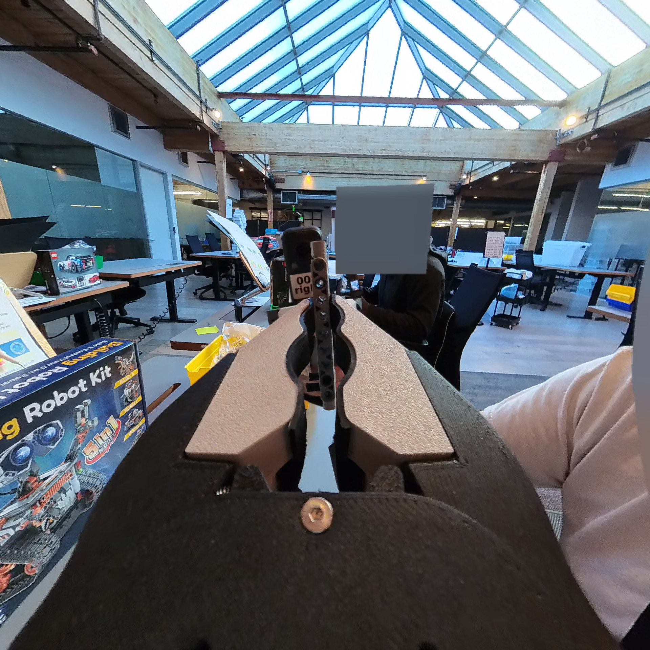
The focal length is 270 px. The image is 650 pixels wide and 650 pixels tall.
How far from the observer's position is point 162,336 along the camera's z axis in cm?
290.0

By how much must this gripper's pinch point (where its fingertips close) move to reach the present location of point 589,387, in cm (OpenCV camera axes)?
(30.1, 8.6, 15.7)

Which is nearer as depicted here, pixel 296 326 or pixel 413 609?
pixel 413 609

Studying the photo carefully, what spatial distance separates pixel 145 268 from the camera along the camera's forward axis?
2.49 meters

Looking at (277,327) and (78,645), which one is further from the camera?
(277,327)

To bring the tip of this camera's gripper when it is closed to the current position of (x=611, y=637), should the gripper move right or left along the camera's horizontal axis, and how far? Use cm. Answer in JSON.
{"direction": "right", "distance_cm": 4.3}

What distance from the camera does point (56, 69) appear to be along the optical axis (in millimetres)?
3796

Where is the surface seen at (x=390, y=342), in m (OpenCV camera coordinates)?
(0.024, 0.006, 0.100)

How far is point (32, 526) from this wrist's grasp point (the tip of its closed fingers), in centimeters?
41.0

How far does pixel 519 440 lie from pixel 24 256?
223.8 cm

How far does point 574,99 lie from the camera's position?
487.6 cm

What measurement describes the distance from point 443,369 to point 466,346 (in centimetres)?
203.4

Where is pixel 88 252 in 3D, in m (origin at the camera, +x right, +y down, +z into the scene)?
(-1.629, -0.500, 1.876)

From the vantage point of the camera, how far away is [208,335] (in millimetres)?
1013

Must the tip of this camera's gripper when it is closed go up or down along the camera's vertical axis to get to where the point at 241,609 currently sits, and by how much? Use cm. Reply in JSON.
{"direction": "down", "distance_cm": 5.6}

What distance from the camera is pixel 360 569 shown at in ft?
0.14

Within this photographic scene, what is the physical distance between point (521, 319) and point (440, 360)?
12.875 ft

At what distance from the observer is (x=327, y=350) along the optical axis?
13.4cm

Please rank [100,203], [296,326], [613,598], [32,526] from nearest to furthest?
[296,326] → [613,598] → [32,526] → [100,203]

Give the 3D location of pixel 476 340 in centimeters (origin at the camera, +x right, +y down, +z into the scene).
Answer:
(181.6, 18.1, 327.7)

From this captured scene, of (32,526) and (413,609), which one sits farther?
(32,526)

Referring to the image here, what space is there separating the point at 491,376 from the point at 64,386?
2.71m

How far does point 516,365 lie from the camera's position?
2608 millimetres

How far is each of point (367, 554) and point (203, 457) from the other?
0.04m

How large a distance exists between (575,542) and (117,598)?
43.5 cm

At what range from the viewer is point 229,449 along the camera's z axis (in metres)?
0.07

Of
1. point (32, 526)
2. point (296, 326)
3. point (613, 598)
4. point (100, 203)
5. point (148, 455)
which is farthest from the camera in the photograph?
point (100, 203)
